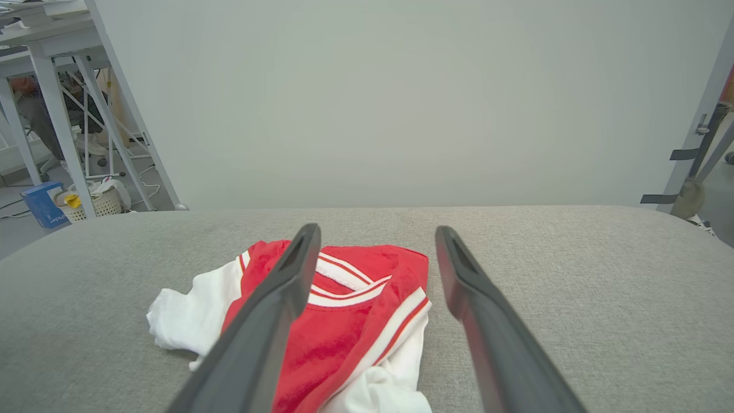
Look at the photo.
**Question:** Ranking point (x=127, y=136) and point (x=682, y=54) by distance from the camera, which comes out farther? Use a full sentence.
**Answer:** Given point (x=127, y=136) and point (x=682, y=54), the farther one from the lens is point (x=127, y=136).

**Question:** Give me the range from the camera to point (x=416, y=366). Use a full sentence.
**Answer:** Relative to the camera, point (x=416, y=366) sits at a depth of 173 millimetres.

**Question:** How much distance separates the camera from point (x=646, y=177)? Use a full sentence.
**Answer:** Measured from the camera, point (x=646, y=177) is 537 millimetres away.

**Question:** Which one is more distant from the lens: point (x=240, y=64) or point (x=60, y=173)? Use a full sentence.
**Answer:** Comparing point (x=60, y=173) and point (x=240, y=64), the more distant object is point (x=60, y=173).

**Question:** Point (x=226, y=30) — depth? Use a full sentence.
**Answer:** In camera coordinates, point (x=226, y=30) has a depth of 532 millimetres.

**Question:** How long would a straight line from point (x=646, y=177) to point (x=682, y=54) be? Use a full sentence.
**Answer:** Measured in 3D, the distance from point (x=646, y=177) to point (x=682, y=54) is 219 millimetres.

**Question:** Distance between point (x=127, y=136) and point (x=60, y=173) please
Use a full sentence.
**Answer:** The estimated distance from point (x=60, y=173) to point (x=127, y=136) is 564 millimetres.

